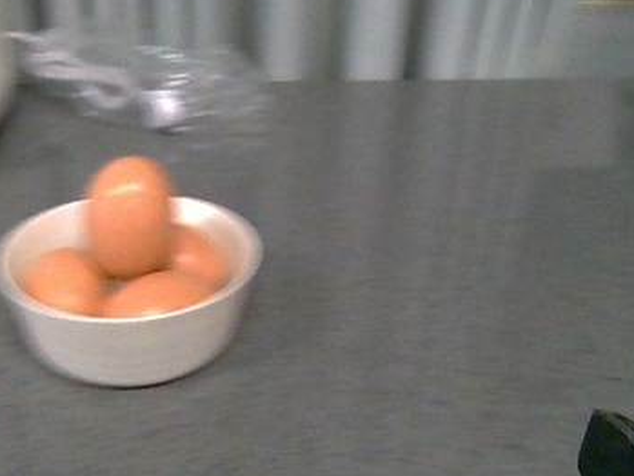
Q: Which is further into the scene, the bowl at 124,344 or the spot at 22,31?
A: It would be the spot at 22,31.
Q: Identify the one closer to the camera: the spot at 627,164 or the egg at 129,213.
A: The egg at 129,213 is nearer the lens.
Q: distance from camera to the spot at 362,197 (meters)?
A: 0.509 m or so.
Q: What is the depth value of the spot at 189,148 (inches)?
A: Maybe 22.4 in.
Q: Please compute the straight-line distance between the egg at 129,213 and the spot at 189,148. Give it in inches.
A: Approximately 10.5 in.
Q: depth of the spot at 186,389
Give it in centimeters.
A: 31.4 cm from the camera.
